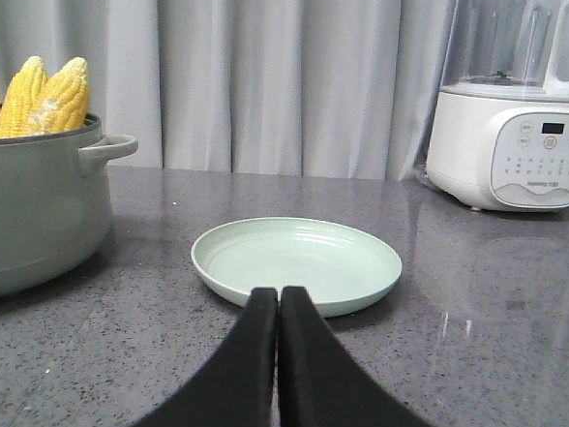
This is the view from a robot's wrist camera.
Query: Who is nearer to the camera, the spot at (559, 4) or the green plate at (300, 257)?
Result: green plate at (300, 257)
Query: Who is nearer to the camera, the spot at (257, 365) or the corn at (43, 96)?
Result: spot at (257, 365)
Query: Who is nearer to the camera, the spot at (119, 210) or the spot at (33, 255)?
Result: spot at (33, 255)
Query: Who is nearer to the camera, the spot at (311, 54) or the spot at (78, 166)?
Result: spot at (78, 166)
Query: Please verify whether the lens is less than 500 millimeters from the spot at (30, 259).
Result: Yes
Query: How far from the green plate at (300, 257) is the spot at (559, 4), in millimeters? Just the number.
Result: 519
